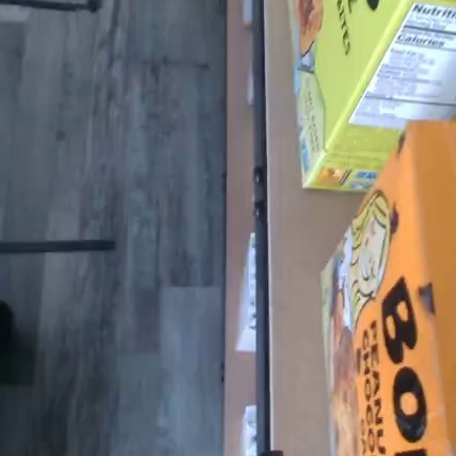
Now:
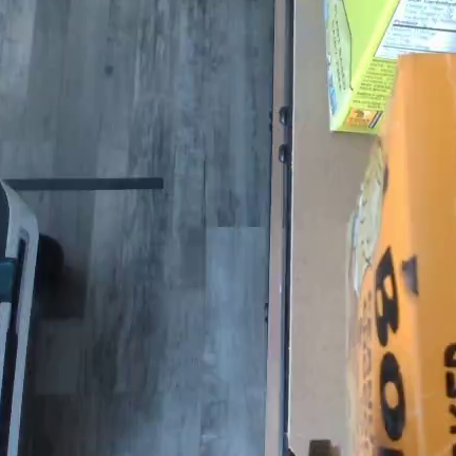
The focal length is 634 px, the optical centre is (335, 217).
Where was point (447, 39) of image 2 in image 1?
[410, 108]
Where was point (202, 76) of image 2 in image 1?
[155, 139]
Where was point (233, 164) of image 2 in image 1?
[187, 224]
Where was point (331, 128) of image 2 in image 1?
[304, 185]
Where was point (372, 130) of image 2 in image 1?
[341, 186]
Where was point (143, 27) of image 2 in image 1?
[95, 93]
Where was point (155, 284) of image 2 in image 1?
[107, 348]
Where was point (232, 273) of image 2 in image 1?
[186, 334]
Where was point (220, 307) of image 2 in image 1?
[174, 369]
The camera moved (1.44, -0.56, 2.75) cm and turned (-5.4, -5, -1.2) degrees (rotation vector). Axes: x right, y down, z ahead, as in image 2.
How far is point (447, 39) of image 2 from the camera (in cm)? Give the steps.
Match in image 1: (410, 108)
Lens distortion: small
Corrected for the turn = (410, 108) rotated by (5.4, 5, 1.2) degrees = (472, 45)
Disparity in x = 472 - 447 = 25 px
Pixels from centre = 472 - 335 = 137 px
Depth = (focal length * move right - pixels from centre * move ahead) / disparity = (634 * 1.44 - 137 * 2.75) / 25 = (912.96 - 376.75) / 25 = 536.21 / 25 = 21.4 cm
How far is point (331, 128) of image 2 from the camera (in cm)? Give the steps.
Match in image 1: (304, 185)
Lens distortion: small
Corrected for the turn = (304, 185) rotated by (5.4, 5, 1.2) degrees = (361, 125)
Disparity in x = 361 - 331 = 30 px
Pixels from centre = 361 - 335 = 26 px
Depth = (focal length * move right - pixels from centre * move ahead) / disparity = (634 * 1.44 - 26 * 2.75) / 30 = (912.96 - 71.5) / 30 = 841.46 / 30 = 28.0 cm
